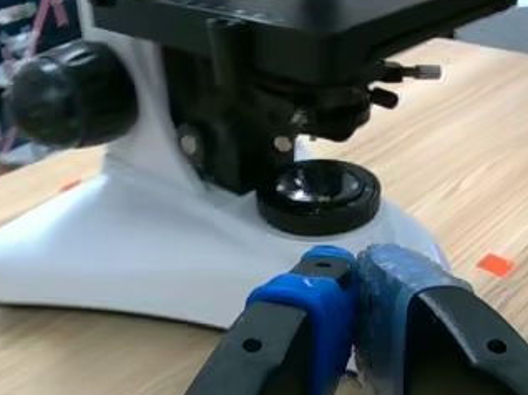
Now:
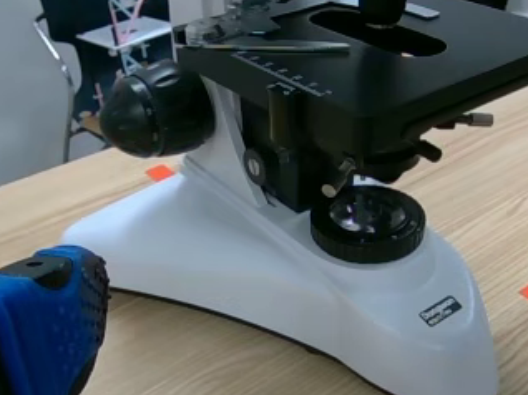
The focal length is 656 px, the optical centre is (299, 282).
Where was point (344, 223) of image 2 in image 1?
[295, 195]
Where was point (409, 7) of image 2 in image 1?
out of view
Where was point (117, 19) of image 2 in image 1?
[9, 58]
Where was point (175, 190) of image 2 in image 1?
[97, 191]
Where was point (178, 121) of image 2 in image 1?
[98, 102]
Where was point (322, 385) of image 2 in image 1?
hidden
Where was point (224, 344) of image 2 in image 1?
[172, 351]
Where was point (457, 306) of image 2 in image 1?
hidden
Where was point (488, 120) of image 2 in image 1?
[437, 69]
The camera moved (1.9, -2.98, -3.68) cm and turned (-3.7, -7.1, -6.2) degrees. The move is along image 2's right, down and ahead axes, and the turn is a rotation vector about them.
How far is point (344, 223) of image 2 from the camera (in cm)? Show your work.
In image 1: (295, 195)
Lens distortion: small
With the camera's turn undone = (295, 195) rotated by (3.7, 7.1, 6.2) degrees = (389, 155)
Parallax in y = 155 − 223 = -68 px
Pixels from centre = 155 − 282 = -127 px
Depth = (focal length × move down − pixels from centre × move ahead) / parallax = (656 × (-2.98) − (-127) × (-3.68)) / (-68) = (-1954.88 − 467.36) / (-68) = -2422.24 / (-68) = 35.6 cm
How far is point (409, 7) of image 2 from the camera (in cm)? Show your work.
In image 1: out of view, so can't triangulate
Depth ≈ 33.1 cm
